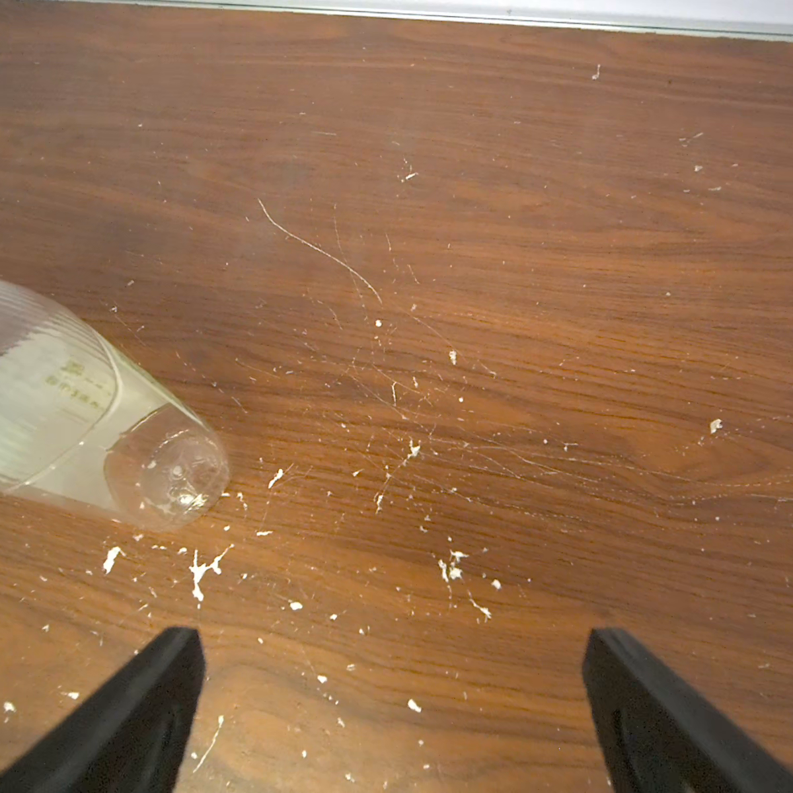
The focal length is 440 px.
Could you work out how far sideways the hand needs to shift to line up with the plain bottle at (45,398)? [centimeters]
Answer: left by 11
